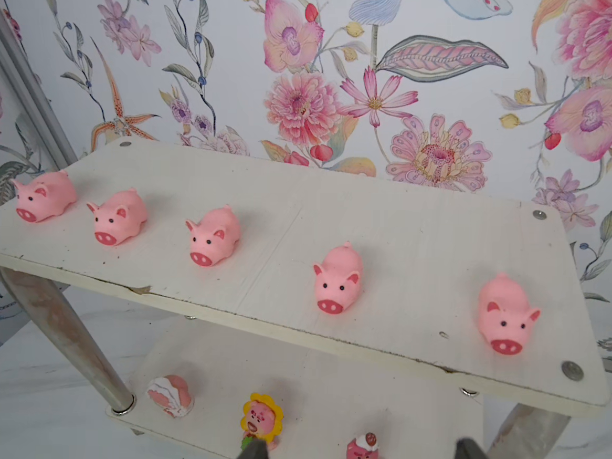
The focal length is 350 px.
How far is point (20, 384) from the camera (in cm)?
57.1
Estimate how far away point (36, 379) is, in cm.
57.5
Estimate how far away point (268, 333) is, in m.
0.239
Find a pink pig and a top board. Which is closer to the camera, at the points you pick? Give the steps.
Pink pig: pixel (505, 322), depth ≈ 21.1 cm
Top board: pixel (435, 241), depth ≈ 30.2 cm
Comparison: 21.1 < 30.2
Answer: pink pig
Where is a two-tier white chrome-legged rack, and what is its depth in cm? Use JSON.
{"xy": [366, 381], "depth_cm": 52.0}
